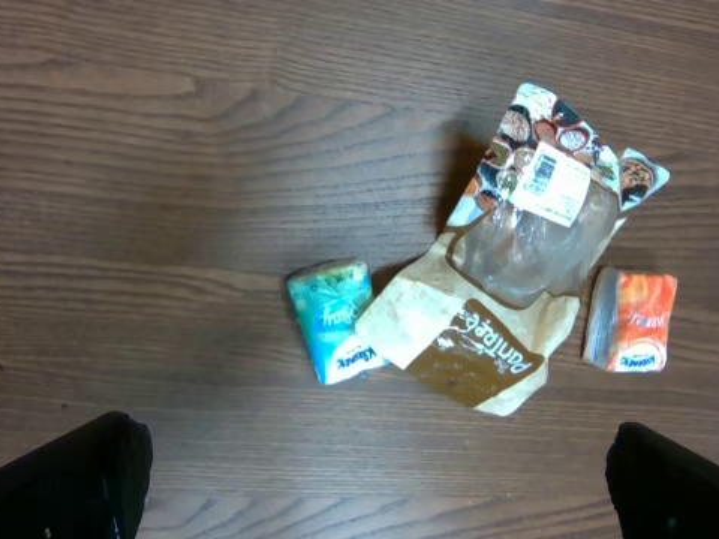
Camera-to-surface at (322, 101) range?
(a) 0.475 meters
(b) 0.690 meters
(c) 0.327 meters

(c)

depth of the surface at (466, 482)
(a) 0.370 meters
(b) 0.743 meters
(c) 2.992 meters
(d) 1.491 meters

(a)

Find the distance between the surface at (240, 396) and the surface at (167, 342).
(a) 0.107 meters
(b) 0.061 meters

(b)

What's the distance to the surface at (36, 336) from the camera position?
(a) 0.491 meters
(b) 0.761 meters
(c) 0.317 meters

(c)

